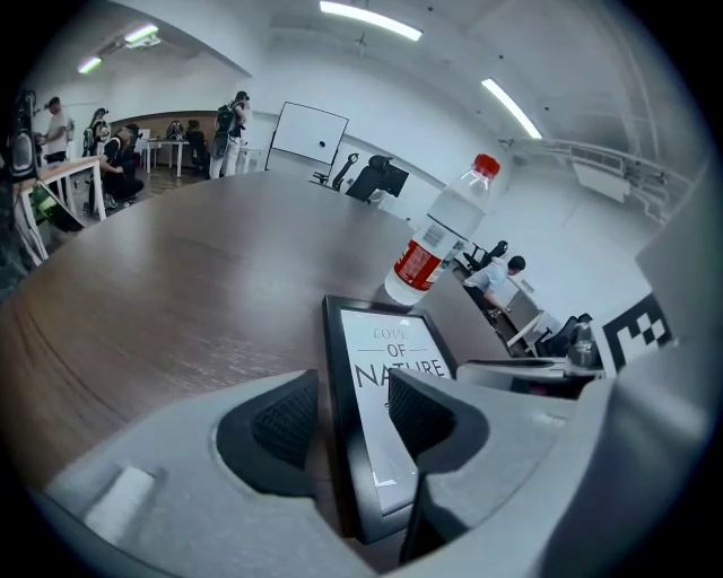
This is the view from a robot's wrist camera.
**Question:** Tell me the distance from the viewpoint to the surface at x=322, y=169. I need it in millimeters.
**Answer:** 2843 millimeters

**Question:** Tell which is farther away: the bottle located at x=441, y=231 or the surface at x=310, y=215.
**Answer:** the surface at x=310, y=215

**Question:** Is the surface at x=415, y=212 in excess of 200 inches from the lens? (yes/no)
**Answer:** no

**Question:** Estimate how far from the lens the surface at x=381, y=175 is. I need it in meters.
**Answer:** 1.425 meters

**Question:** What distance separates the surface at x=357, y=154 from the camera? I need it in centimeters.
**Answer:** 230.5 centimeters

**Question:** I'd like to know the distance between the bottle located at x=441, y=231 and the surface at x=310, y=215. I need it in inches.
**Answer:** 12.9 inches

